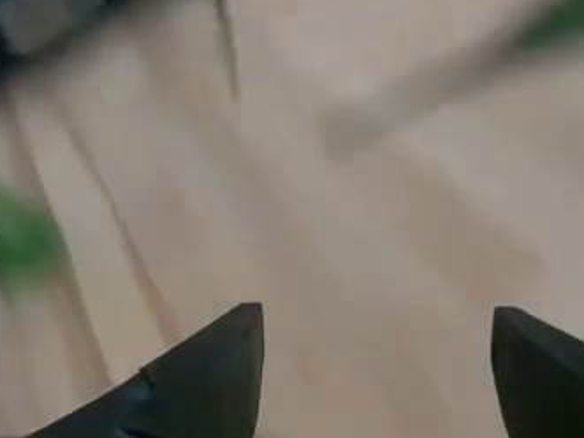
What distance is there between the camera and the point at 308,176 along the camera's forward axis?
367 millimetres

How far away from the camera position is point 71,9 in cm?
63.1

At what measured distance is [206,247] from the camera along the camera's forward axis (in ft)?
1.19

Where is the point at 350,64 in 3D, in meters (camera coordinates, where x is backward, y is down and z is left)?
(-0.418, -0.114, -0.044)

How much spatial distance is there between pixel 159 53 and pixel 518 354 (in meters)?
0.49

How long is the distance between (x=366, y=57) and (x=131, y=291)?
0.23m

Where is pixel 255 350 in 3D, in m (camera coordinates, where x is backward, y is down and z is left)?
(-0.093, 0.022, 0.006)

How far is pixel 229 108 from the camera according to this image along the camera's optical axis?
0.44m

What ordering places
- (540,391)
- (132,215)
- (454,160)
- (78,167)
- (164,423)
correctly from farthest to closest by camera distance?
(78,167) > (132,215) > (454,160) > (540,391) > (164,423)

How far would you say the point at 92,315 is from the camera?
360mm

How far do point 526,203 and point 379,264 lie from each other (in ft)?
0.28

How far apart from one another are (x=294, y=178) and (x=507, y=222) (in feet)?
0.45

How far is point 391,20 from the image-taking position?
43.2 cm

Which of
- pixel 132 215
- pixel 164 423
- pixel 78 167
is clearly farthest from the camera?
pixel 78 167

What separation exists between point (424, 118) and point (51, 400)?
0.28m

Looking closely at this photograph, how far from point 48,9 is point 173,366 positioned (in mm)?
671

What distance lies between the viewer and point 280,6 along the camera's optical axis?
49.6cm

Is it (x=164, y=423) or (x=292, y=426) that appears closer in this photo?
(x=164, y=423)

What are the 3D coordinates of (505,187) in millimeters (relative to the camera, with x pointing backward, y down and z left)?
(-310, -18, -120)

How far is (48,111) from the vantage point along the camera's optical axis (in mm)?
522

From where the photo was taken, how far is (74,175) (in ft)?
1.49

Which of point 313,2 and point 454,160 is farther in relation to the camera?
point 313,2

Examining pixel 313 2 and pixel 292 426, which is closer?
pixel 292 426
